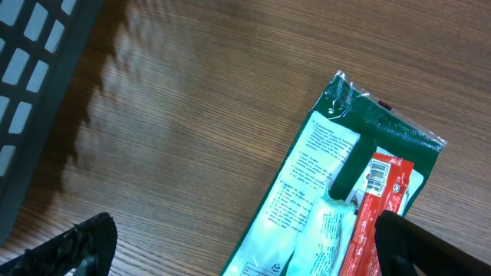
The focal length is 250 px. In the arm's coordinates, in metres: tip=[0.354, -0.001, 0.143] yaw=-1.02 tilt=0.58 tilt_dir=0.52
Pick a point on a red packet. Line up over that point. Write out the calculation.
Red packet: pixel (391, 169)
Where the gripper would land: (241, 191)
Error right in the image ≈ 0.133 m
Error up in the image ≈ 0.023 m
Image right, in the arm's axes = (cos(yaw), sin(yaw)) = (cos(-1.02), sin(-1.02)) = (0.523, -0.852)
Image up, in the arm's axes = (-sin(yaw), cos(yaw)) = (0.852, 0.523)
Move = error right × image right + error up × image up = 0.133 × (0.523, -0.852) + 0.023 × (0.852, 0.523) = (0.089, -0.101) m
Target = tip + move = (0.354, -0.001) + (0.089, -0.101) = (0.443, -0.102) m
Distance to move = √(0.089² + (-0.101)²) = 0.135 m
Lined up before moving (within 0.02 m)? 0.135 ≥ 0.02, so no
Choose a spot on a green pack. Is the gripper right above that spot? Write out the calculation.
Green pack: pixel (354, 126)
Where the gripper would land: (241, 191)
Error right in the image ≈ 0.113 m
Error up in the image ≈ 0.066 m
Image right, in the arm's axes = (cos(yaw), sin(yaw)) = (cos(-1.02), sin(-1.02)) = (0.523, -0.852)
Image up, in the arm's axes = (-sin(yaw), cos(yaw)) = (0.852, 0.523)
Move = error right × image right + error up × image up = 0.113 × (0.523, -0.852) + 0.066 × (0.852, 0.523) = (0.115, -0.062) m
Target = tip + move = (0.354, -0.001) + (0.115, -0.062) = (0.469, -0.063) m
Distance to move = √(0.115² + (-0.062)²) = 0.131 m
Lined up (within 0.02 m)? 0.131 ≥ 0.02, so no
